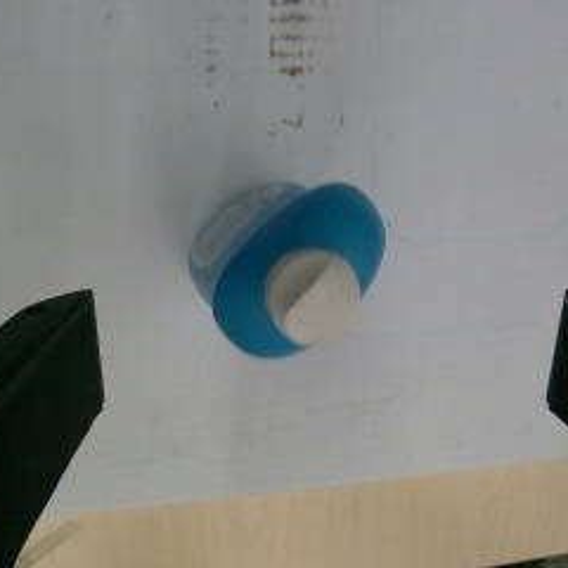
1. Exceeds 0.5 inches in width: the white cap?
Yes
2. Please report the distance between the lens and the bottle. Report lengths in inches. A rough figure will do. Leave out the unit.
8
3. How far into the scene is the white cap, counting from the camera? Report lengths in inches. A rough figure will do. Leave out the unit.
7
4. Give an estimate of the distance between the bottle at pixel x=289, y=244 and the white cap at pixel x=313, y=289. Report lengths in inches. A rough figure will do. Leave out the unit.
1
